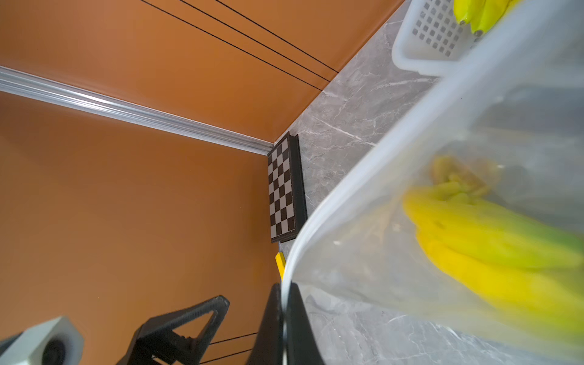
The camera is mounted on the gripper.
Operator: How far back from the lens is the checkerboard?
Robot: 61.0 cm
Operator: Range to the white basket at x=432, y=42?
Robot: 30.8 cm
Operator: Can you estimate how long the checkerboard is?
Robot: 32.0 cm
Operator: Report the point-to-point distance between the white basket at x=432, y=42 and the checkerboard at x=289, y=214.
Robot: 47.1 cm
